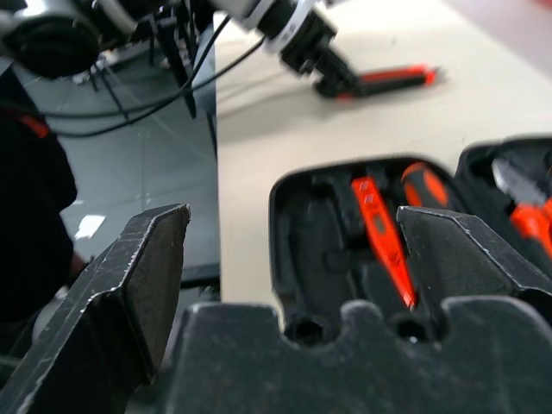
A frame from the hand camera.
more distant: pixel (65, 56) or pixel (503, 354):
Pixel (65, 56)
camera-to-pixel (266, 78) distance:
43.1 centimeters
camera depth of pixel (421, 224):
9.1 centimeters
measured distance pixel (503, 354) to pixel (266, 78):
42.8 centimeters
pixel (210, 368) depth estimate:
4.3 centimeters
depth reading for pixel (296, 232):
25.3 centimeters
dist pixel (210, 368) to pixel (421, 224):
6.9 centimeters
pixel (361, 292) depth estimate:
21.0 centimeters
